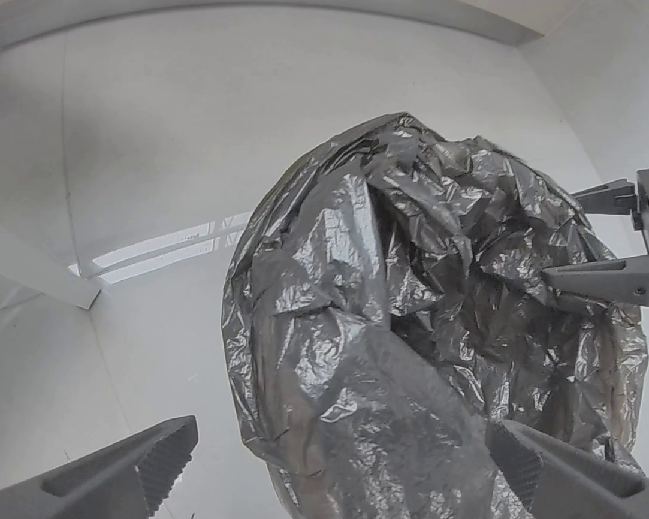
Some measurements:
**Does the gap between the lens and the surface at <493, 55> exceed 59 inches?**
nope

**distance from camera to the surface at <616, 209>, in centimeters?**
19.8 centimeters from the camera.

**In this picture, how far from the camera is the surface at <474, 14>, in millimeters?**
The camera is 679 millimeters from the surface at <474, 14>.

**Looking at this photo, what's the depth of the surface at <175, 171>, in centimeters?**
35.9 centimeters.

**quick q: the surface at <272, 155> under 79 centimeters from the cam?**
yep

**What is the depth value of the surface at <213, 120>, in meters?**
Estimated at 0.397 meters.

